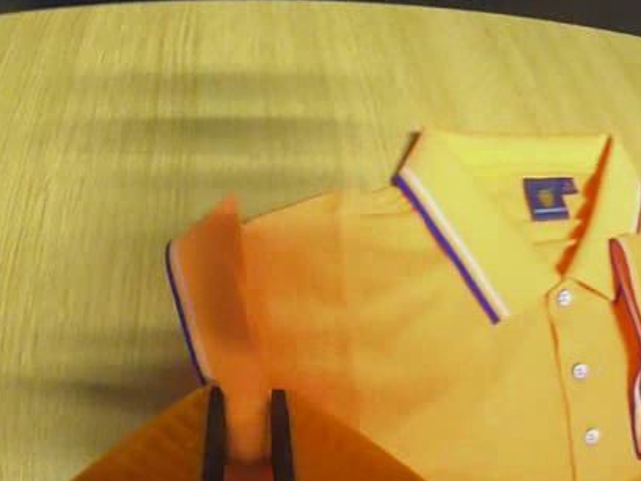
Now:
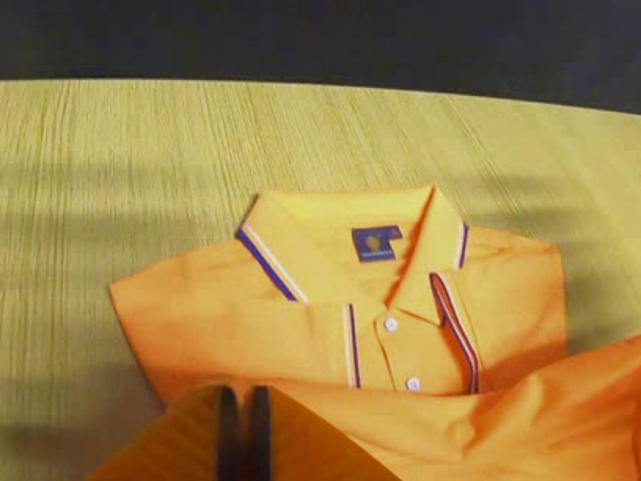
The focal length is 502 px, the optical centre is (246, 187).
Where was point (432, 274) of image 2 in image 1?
[611, 239]
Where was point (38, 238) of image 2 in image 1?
[157, 179]
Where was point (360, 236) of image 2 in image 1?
[532, 188]
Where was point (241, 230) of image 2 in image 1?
[398, 174]
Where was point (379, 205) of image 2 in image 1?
[552, 151]
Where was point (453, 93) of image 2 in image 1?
[616, 29]
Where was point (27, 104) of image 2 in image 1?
[144, 28]
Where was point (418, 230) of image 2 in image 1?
[595, 185]
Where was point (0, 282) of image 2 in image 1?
[111, 231]
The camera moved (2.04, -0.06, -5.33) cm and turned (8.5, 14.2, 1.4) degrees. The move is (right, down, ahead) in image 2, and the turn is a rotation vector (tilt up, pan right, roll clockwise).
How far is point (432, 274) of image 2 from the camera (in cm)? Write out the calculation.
In image 1: (611, 239)
Lens distortion: too large to triangulate
Estimated depth ≈ 33.3 cm
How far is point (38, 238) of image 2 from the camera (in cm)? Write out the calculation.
In image 1: (157, 179)
Lens distortion: too large to triangulate
Estimated depth ≈ 31.8 cm
